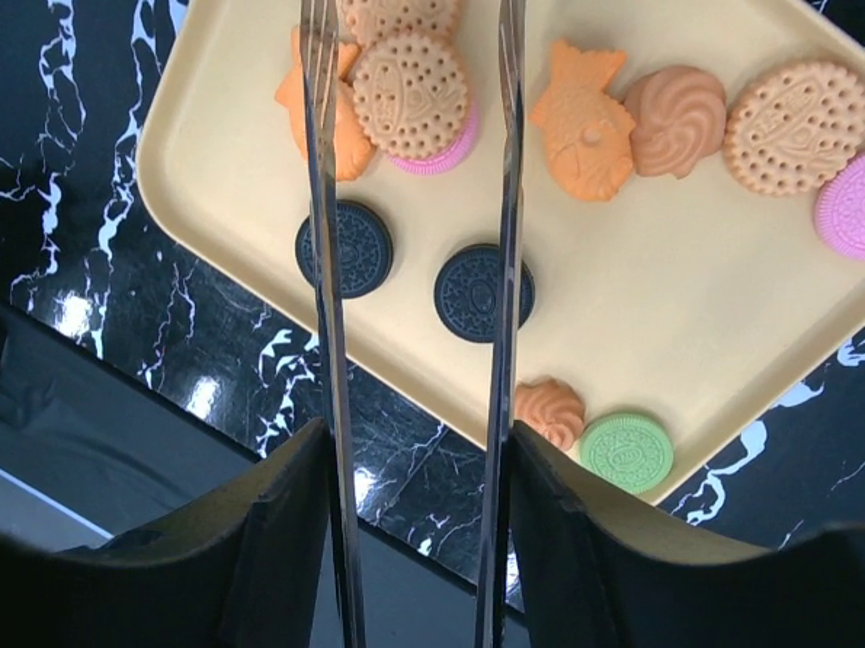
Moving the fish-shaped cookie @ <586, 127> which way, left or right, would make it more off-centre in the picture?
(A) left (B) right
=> (B)
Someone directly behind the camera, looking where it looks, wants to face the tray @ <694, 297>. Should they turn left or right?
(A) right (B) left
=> (A)
